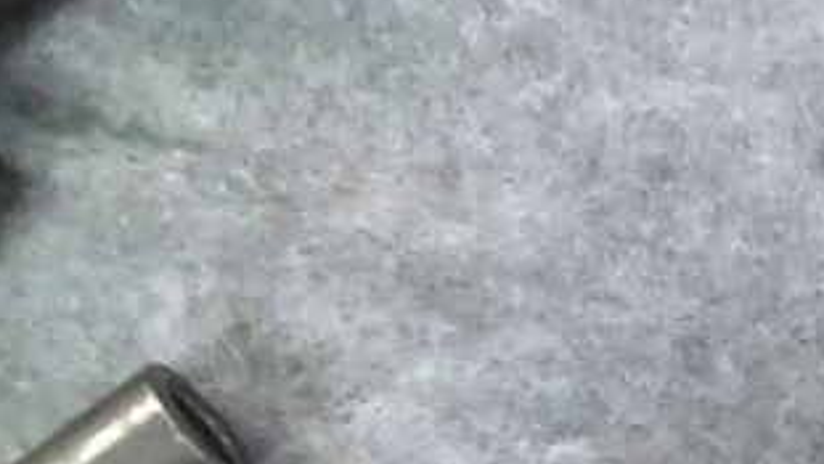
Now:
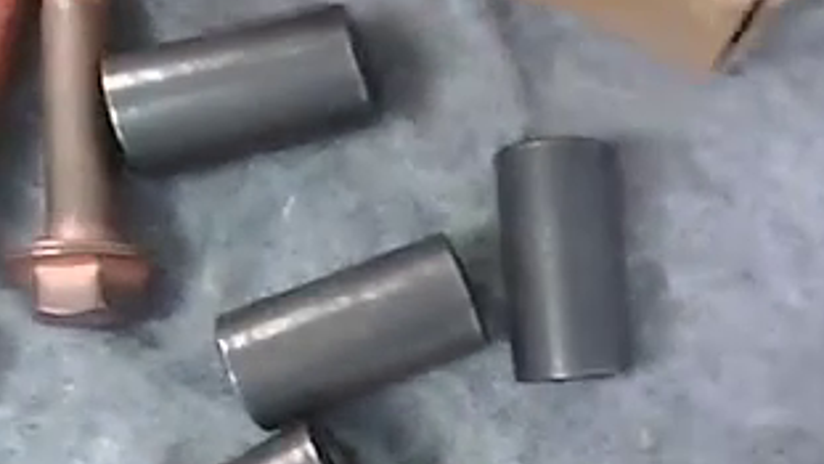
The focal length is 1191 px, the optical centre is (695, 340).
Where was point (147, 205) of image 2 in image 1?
out of view
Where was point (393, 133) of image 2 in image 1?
out of view
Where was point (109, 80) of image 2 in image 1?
out of view
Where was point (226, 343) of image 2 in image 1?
out of view
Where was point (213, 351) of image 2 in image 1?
out of view
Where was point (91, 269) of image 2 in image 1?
out of view
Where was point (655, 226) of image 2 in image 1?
out of view
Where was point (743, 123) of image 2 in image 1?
out of view
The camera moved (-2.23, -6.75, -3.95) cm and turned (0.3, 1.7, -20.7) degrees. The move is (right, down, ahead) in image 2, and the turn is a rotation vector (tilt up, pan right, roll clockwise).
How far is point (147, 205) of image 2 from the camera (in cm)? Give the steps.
In image 1: out of view, so can't triangulate
Depth ~ 17.7 cm
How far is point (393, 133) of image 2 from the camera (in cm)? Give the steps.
In image 1: out of view, so can't triangulate
Depth ~ 18.2 cm
